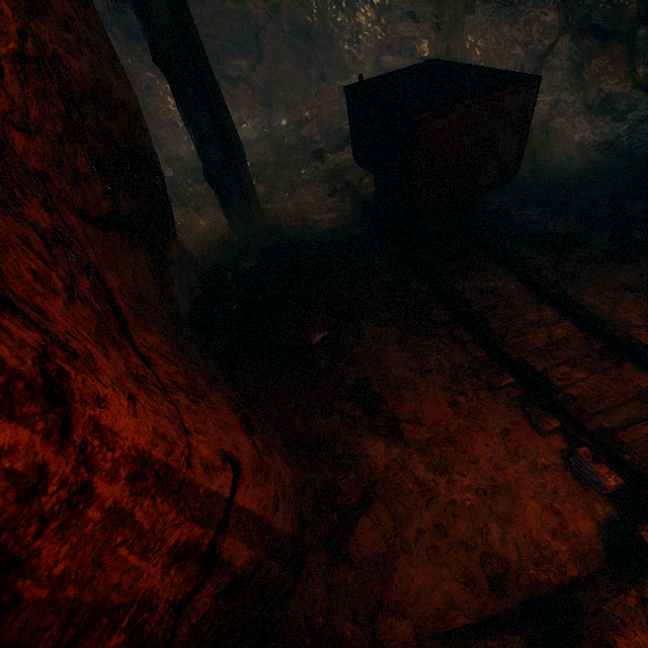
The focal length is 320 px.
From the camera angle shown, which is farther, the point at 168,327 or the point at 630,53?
the point at 630,53

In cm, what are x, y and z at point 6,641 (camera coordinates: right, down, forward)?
(-66, 66, 68)

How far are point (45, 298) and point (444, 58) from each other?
6.50 meters

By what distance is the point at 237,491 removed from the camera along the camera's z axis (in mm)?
1365

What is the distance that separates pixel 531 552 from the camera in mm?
1723

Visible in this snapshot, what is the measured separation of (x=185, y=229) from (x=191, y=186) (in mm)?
2098

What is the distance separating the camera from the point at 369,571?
170 cm

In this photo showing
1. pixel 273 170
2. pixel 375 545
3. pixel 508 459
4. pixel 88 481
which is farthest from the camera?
pixel 273 170

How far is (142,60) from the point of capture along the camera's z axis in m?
6.85

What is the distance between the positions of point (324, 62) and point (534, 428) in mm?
9238

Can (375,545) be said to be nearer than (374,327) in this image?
Yes

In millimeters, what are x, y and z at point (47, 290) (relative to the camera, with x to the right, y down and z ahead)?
(-875, -107, 1023)

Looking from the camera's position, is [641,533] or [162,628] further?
[641,533]

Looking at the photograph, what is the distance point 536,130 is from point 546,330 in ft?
14.0

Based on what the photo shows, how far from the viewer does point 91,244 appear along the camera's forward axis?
67.6 inches

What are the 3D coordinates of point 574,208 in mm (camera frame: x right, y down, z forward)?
(2798, -1294, 3617)

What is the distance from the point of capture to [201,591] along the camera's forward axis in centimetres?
122

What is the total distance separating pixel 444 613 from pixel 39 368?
2028 millimetres

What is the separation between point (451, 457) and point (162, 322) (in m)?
2.08

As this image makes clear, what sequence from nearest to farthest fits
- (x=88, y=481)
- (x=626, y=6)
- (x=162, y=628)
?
1. (x=88, y=481)
2. (x=162, y=628)
3. (x=626, y=6)

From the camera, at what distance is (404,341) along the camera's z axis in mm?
2846

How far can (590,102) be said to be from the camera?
14.2 feet

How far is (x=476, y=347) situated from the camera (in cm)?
260
